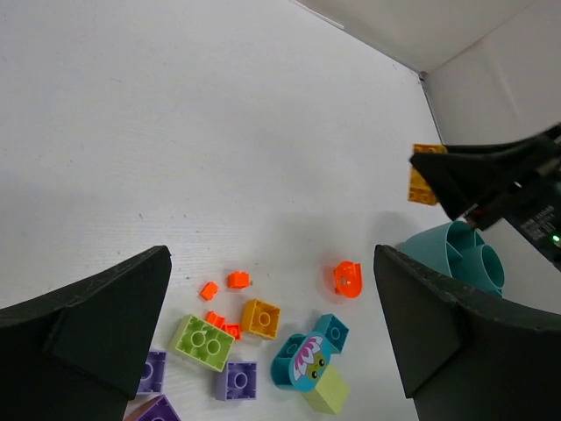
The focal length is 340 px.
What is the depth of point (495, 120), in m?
0.781
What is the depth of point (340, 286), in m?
0.423
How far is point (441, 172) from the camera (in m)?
0.337
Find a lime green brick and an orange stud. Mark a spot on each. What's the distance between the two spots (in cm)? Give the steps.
Lime green brick: pixel (199, 341), depth ≈ 29.7 cm
Orange stud: pixel (347, 274), depth ≈ 43.5 cm
Offset across the image ≈ 15.8 cm
Depth offset = 43.5 - 29.7 = 13.8 cm
Distance = √(offset across the image² + depth offset²) = √(15.8² + 13.8²) = 21.0 cm
